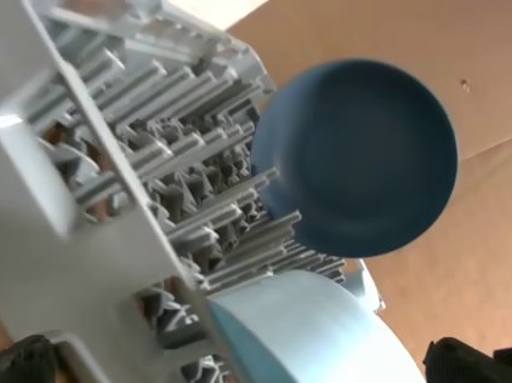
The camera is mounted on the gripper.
The horizontal offset in the image from the tool tip to the rack @ (97, 182) is 0.063 metres left.
The forward distance from the fingertips along the tool axis to the rack @ (97, 182) is 0.089 metres.
